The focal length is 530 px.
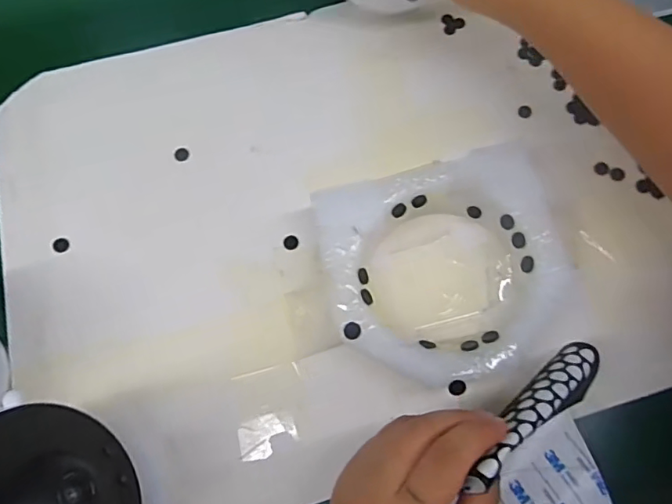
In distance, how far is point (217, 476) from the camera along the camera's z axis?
32.8 cm

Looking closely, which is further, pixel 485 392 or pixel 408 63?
pixel 408 63

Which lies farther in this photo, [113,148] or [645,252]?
[113,148]

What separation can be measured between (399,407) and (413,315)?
58 millimetres

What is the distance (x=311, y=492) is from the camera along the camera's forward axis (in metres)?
0.321

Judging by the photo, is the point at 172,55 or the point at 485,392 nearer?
the point at 485,392

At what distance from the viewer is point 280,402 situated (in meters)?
0.338

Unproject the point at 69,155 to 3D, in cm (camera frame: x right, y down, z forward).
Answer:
(-19.4, -7.1, 40.2)

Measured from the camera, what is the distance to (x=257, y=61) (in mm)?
408

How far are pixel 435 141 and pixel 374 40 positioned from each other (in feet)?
0.323

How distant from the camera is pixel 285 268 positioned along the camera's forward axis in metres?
0.363

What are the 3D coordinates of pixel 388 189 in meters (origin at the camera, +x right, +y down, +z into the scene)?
(0.034, -0.040, 0.332)

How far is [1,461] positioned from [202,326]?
0.131 meters

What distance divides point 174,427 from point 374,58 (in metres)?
0.298

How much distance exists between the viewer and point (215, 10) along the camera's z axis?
1342mm

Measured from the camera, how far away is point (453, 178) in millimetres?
337

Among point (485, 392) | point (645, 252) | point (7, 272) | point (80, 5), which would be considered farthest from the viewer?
point (80, 5)

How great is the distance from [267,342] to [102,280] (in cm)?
12.4

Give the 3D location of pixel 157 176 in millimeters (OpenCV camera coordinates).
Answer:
(-128, -55, 395)

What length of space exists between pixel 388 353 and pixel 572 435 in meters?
0.120

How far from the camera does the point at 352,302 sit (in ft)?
1.036

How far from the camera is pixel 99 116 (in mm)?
409

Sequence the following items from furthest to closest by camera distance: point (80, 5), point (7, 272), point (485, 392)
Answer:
point (80, 5), point (7, 272), point (485, 392)
